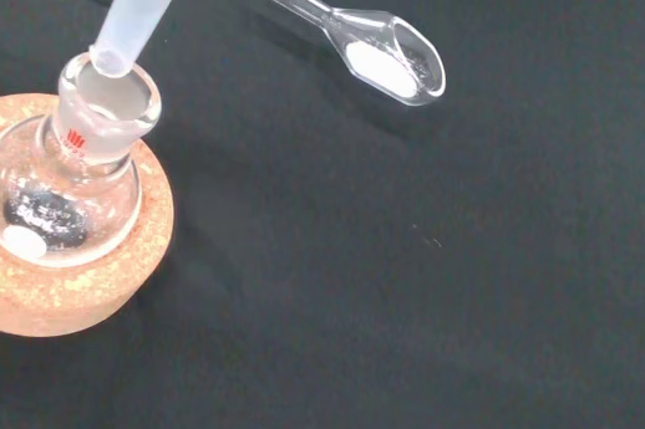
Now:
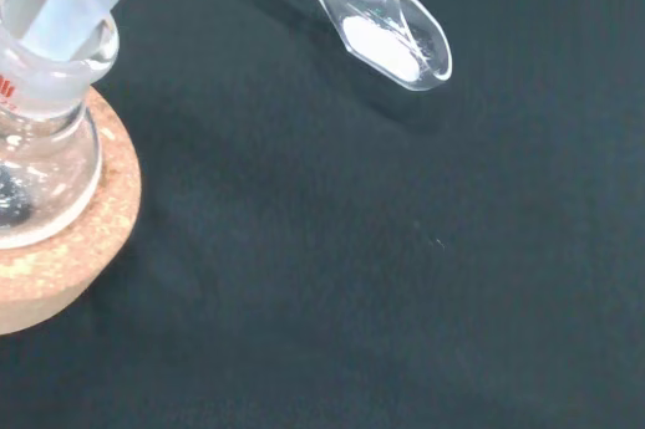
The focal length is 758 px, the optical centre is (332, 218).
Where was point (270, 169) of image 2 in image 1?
[284, 185]
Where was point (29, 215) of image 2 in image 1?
[88, 239]
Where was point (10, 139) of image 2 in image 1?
[75, 180]
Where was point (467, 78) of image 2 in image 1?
[461, 90]
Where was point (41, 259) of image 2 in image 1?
[98, 274]
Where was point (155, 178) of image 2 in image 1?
[185, 199]
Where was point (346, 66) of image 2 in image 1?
[350, 88]
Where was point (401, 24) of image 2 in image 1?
[396, 49]
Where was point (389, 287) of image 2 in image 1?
[390, 283]
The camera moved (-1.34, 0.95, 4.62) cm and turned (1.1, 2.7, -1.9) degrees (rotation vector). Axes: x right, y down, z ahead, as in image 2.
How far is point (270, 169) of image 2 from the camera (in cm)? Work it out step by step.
Same point in image 1: (284, 185)
Lens distortion: small
With the camera's turn undone = (284, 185) rotated by (-1.1, -2.7, 1.9) degrees = (249, 197)
Shift in y = 197 - 169 = 28 px
Pixels from centre = 197 - 218 = -21 px
Depth = (focal length * move down - pixels from centre * move ahead) / shift = (758 * 0.95 - (-21) * 4.62) / 28 = (720.1 - (-97.02)) / 28 = 817.12 / 28 = 29.2 cm
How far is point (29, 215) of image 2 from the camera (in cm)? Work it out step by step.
Same point in image 1: (88, 239)
Lens distortion: small
With the camera's turn undone = (88, 239) rotated by (-1.1, -2.7, 1.9) degrees = (47, 245)
Shift in y = 245 - 215 = 30 px
Pixels from centre = 245 - 218 = 27 px
Depth = (focal length * move down - pixels from centre * move ahead) / shift = (758 * 0.95 - 27 * 4.62) / 30 = (720.1 - 124.74) / 30 = 595.36 / 30 = 19.8 cm
